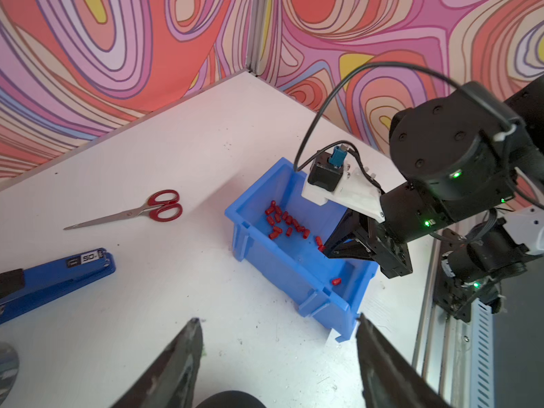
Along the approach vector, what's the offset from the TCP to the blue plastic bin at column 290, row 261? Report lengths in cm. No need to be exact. ~18 centimetres
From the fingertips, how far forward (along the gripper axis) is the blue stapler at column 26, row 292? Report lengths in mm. ~145 millimetres
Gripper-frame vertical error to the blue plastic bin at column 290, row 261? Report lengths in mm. 117 millimetres down
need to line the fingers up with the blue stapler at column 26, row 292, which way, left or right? left
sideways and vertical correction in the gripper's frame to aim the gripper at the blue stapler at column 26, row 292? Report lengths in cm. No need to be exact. 31 centimetres left and 14 centimetres down
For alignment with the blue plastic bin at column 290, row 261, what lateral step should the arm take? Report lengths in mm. 18 millimetres right
